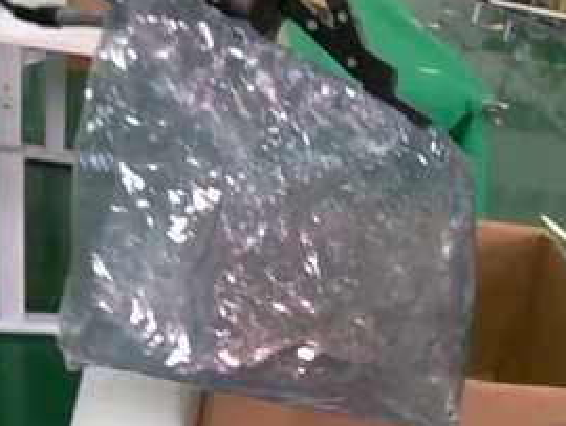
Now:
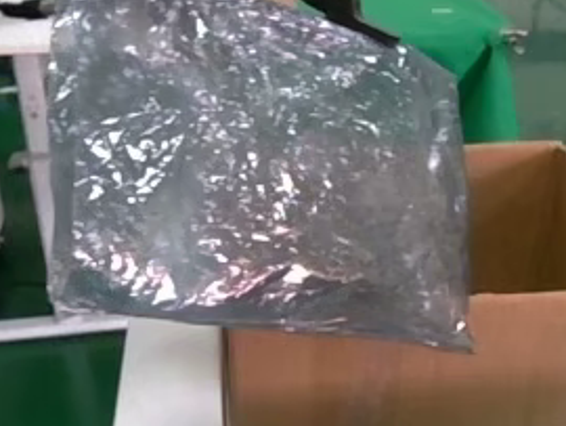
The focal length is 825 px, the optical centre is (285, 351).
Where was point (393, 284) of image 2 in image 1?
[398, 370]
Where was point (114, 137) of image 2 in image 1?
[147, 182]
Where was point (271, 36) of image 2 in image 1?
[311, 100]
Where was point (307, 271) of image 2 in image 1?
[320, 348]
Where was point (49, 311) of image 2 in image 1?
out of view
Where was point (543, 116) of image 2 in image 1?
[503, 182]
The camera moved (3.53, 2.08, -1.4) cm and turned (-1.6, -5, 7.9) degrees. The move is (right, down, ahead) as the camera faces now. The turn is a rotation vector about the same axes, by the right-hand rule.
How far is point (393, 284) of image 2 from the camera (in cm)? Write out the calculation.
Match in image 1: (398, 370)
Lens distortion: small
With the camera's turn undone = (398, 370) rotated by (1.6, 5, -7.9) degrees = (472, 326)
Parallax in x = 472 - 393 = 79 px
Pixels from centre = 472 - 285 = 187 px
Depth = (focal length * move right - pixels from centre * move ahead) / parallax = (825 * 3.53 - 187 * (-1.4)) / 79 = (2912.25 - (-261.8)) / 79 = 3174.05 / 79 = 40.2 cm
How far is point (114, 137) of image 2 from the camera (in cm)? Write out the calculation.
Match in image 1: (147, 182)
Lens distortion: small
With the camera's turn undone = (147, 182) rotated by (1.6, 5, -7.9) degrees = (196, 176)
Parallax in x = 196 - 114 = 82 px
Pixels from centre = 196 - 285 = -89 px
Depth = (focal length * move right - pixels from centre * move ahead) / parallax = (825 * 3.53 - (-89) * (-1.4)) / 82 = (2912.25 - 124.6) / 82 = 2787.65 / 82 = 34.0 cm
